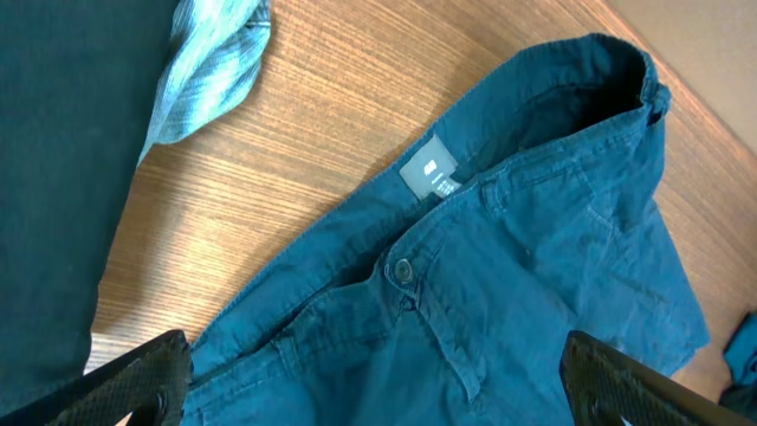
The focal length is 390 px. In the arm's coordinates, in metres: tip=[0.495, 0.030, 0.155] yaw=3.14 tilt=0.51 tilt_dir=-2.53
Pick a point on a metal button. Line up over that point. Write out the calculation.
Metal button: at (403, 268)
Spot straight below the gripper: (270, 225)
Error right in the picture ≈ 0.073 m
Error up in the picture ≈ -0.024 m
Picture right, in the arm's axes = (cos(yaw), sin(yaw)) = (cos(3.14), sin(3.14)) = (-1.000, 0.002)
Picture up, in the arm's axes = (-sin(yaw), cos(yaw)) = (-0.002, -1.000)
Move = error right · picture right + error up · picture up = 0.073 · (-1.000, 0.002) + (-0.024) · (-0.002, -1.000) = (-0.073, 0.024) m
Target = tip + move = (0.495, 0.030) + (-0.073, 0.024) = (0.422, 0.054) m
Distance to move = √((-0.073)² + 0.024²) = 0.077 m
Lined up already (within 0.02 m)? 0.077 ≥ 0.02, so no
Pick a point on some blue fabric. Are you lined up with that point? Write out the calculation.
Blue fabric: at (221, 27)
Spot straight below the gripper: (270, 225)
Error right in the picture ≈ -0.025 m
Error up in the picture ≈ 0.103 m
Picture right, in the arm's axes = (cos(yaw), sin(yaw)) = (cos(3.14), sin(3.14)) = (-1.000, 0.002)
Picture up, in the arm's axes = (-sin(yaw), cos(yaw)) = (-0.002, -1.000)
Move = error right · picture right + error up · picture up = -0.025 · (-1.000, 0.002) + 0.103 · (-0.002, -1.000) = (0.025, -0.103) m
Target = tip + move = (0.495, 0.030) + (0.025, -0.103) = (0.520, -0.073) m
Distance to move = √(0.025² + (-0.103)²) = 0.106 m
Lined up (within 0.02 m)? 0.106 ≥ 0.02, so no
